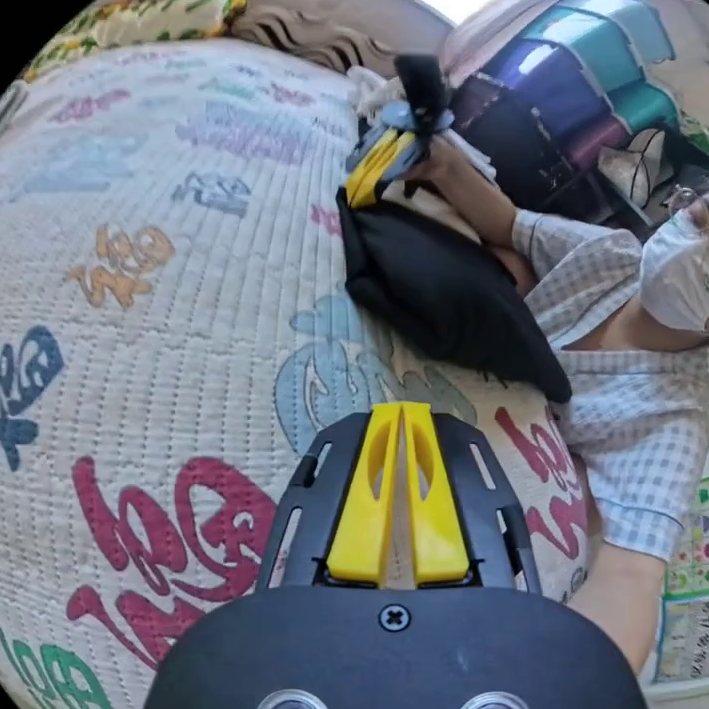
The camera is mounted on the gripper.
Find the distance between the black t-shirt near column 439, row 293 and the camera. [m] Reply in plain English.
The distance between the lens and the black t-shirt near column 439, row 293 is 0.213 metres.

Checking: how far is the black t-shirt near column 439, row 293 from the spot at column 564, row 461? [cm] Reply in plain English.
The segment joining the black t-shirt near column 439, row 293 and the spot at column 564, row 461 has a length of 24.5 centimetres.

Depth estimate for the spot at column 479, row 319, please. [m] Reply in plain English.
The depth of the spot at column 479, row 319 is 0.225 metres.

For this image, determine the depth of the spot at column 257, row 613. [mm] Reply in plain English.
In this image, the depth of the spot at column 257, row 613 is roughly 40 millimetres.

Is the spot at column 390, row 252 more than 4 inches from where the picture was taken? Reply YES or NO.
YES

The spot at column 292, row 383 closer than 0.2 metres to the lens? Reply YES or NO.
YES

